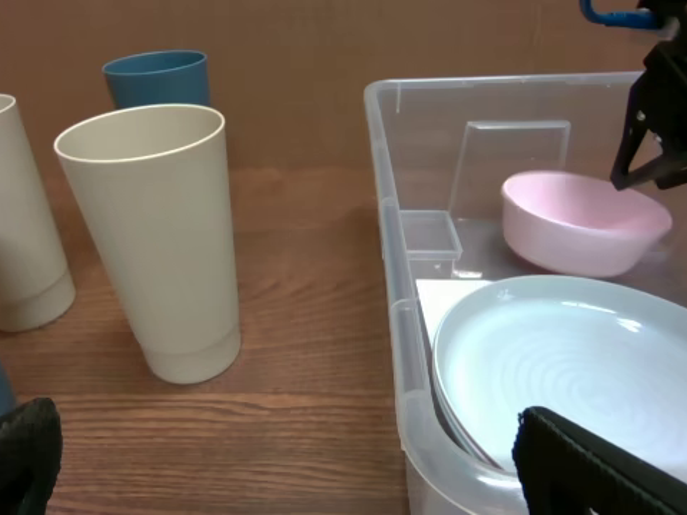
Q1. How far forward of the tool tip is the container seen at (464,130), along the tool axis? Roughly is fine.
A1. 361 mm.

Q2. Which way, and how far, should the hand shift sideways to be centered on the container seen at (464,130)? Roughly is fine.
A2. Right by 157 mm.

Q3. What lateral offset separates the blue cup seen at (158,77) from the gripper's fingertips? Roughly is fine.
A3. Left by 107 mm.

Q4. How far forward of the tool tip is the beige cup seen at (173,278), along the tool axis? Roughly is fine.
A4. 156 mm.

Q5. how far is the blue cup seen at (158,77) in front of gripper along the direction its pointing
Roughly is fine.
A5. 323 mm.

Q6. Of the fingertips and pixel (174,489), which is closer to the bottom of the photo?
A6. Pixel (174,489).

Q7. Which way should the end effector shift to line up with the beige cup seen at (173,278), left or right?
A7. Left.

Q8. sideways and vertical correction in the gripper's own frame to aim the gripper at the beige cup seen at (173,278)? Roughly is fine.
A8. Left by 65 mm and down by 51 mm.

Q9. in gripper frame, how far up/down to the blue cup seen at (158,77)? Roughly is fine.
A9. Up by 40 mm.

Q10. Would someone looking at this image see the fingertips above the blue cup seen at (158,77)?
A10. No.

